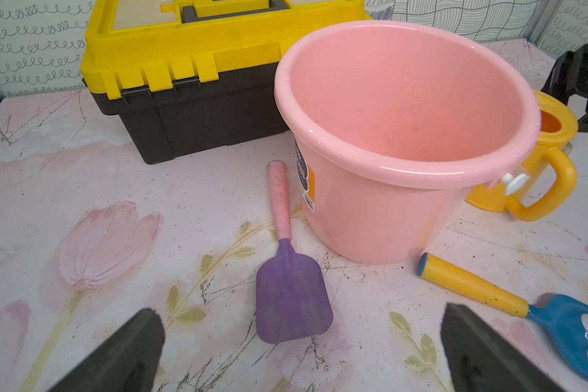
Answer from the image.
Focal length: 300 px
**Question:** Is the blue fork located at <560, 315> left of the robot's gripper in this frame?
**Answer:** Nope

**Question:** Moving the blue fork located at <560, 315> toward the purple scoop located at <294, 306>: is that a move to the left or to the right in this view?
**Answer:** left

**Question:** Hey, if I nudge the gripper 300 mm forward, are the fingertips going to end up past the blue fork located at <560, 315>?
**Answer:** Yep

